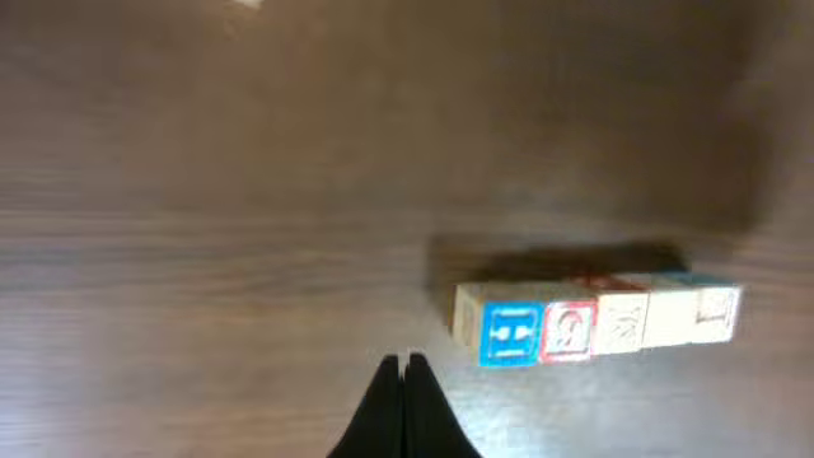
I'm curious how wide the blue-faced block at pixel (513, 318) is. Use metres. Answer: 0.028 m.
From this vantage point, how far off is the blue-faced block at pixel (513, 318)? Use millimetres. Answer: 183 mm.
